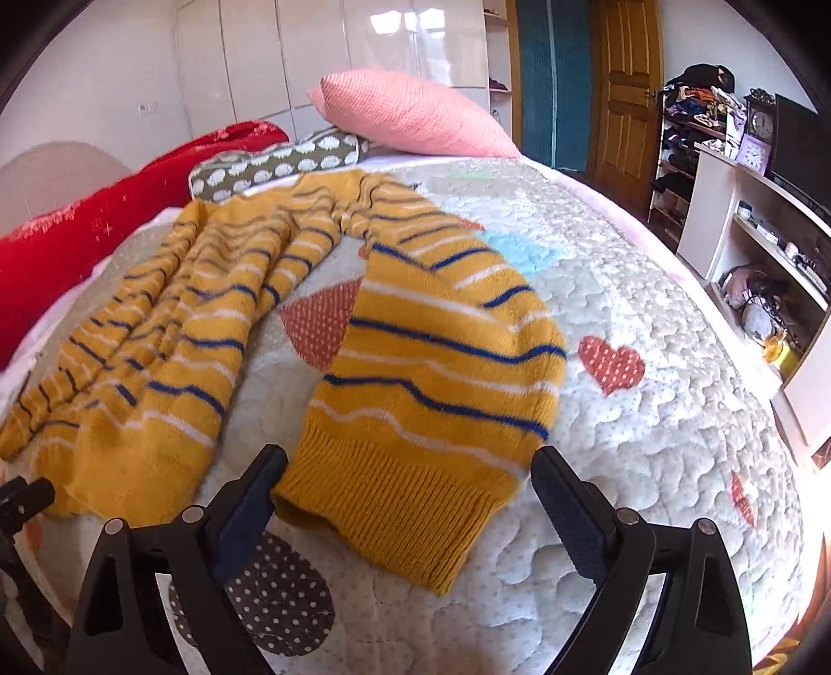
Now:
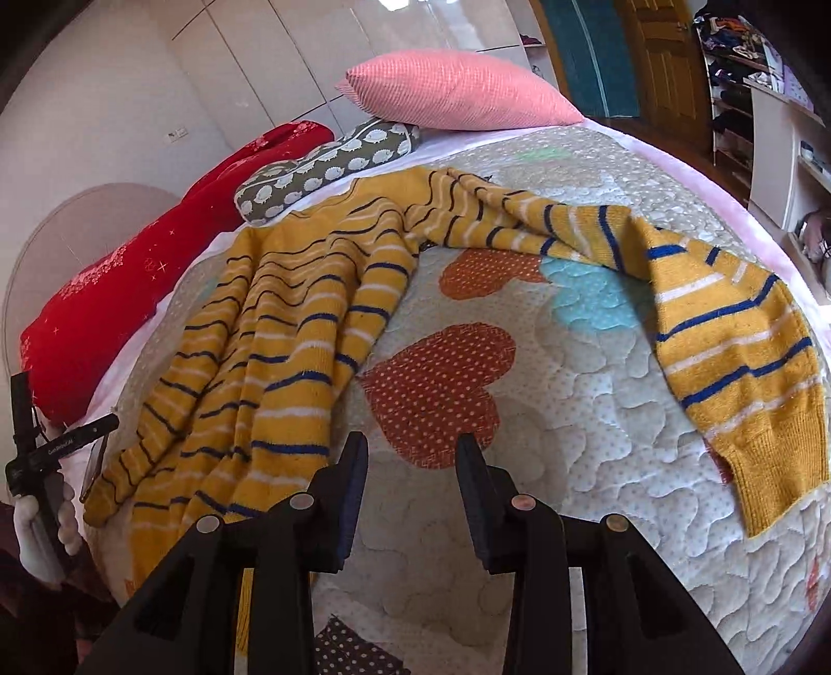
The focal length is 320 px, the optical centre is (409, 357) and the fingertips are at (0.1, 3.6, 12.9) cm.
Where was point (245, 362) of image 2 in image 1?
[179, 296]
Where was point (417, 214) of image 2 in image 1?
[348, 203]
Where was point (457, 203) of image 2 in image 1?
[375, 203]
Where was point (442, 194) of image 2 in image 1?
[367, 194]
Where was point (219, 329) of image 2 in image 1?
[158, 275]
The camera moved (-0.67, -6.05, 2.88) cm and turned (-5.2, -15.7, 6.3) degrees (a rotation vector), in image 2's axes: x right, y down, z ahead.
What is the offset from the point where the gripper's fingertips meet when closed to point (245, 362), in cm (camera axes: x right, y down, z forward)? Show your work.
In image 1: (179, 296)
Lens distortion: too large to triangulate
Depth by eye ~ 23.7 cm
Right of the camera ~ -13.4 cm
Down from the camera ~ 0.3 cm
Offset = (right, down, depth) - fingertips = (-13.4, 0.3, 23.7) - (0.1, 3.6, 12.9) = (-13.5, -3.3, 10.8) cm
Would closing now pinch that exact spot? no
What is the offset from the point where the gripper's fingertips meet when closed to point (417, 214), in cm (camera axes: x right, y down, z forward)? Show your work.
In image 1: (348, 203)
Lens distortion: too large to triangulate
Depth by eye ~ 27.9 cm
Right of the camera ~ 0.8 cm
Down from the camera ~ -13.5 cm
Offset = (right, down, depth) - fingertips = (0.8, -13.5, 27.9) - (0.1, 3.6, 12.9) = (0.7, -17.1, 15.0) cm
Would closing now pinch that exact spot? no
